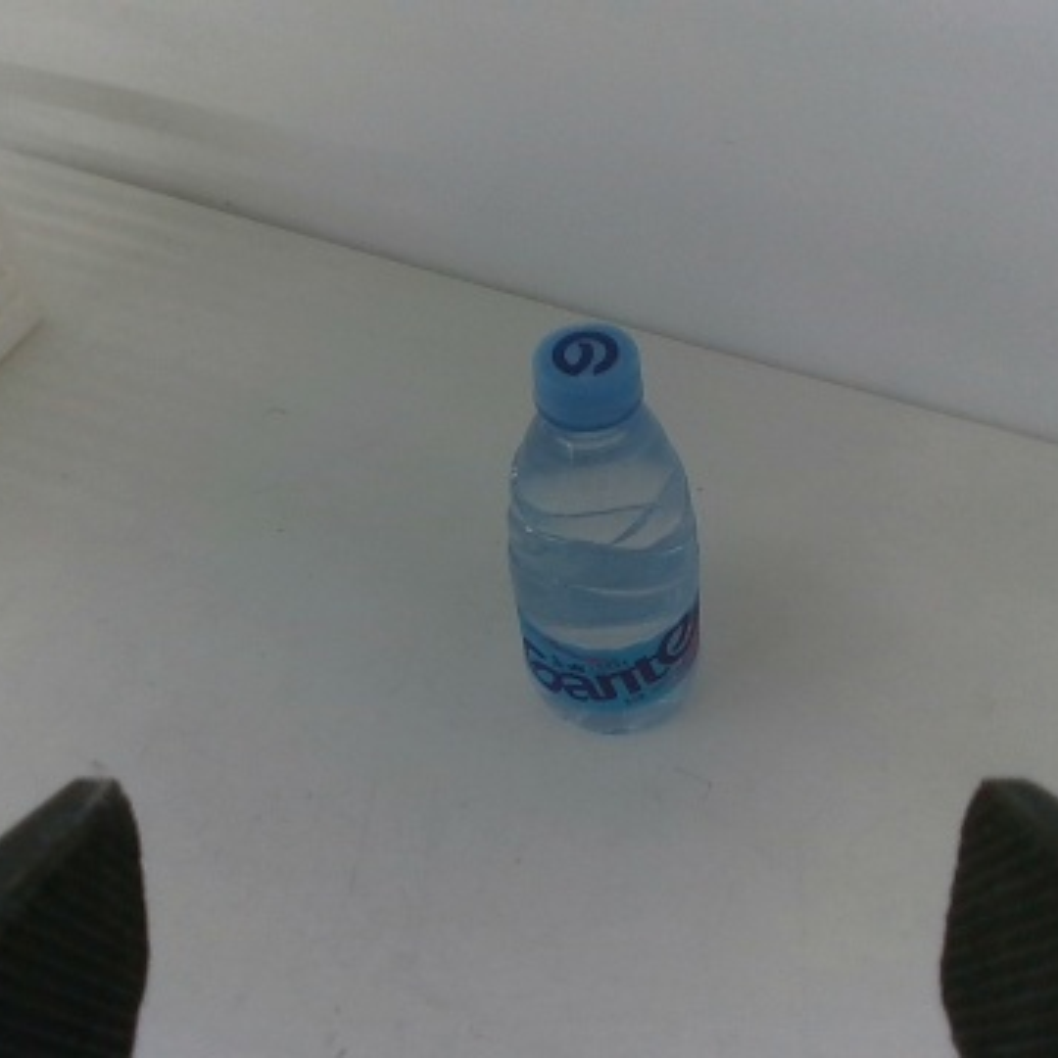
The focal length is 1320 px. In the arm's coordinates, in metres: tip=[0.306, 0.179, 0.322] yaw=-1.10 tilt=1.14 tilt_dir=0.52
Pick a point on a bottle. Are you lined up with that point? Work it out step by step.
Bottle: at (601, 518)
Going straight down, the gripper lands: below the image
Error right in the image ≈ 0.013 m
Error up in the image ≈ 0.222 m
Image right, in the arm's axes = (cos(yaw), sin(yaw)) = (cos(-1.10), sin(-1.10)) = (0.454, -0.891)
Image up, in the arm's axes = (-sin(yaw), cos(yaw)) = (0.891, 0.454)
Move = error right × image right + error up × image up = 0.013 × (0.454, -0.891) + 0.222 × (0.891, 0.454) = (0.204, 0.089) m
Goal = tip + move = (0.306, 0.179) + (0.204, 0.089) = (0.510, 0.268) m
Length of the move = √(0.204² + 0.089²) = 0.223 m
Lined up (within 0.02 m)? 0.223 ≥ 0.02, so no
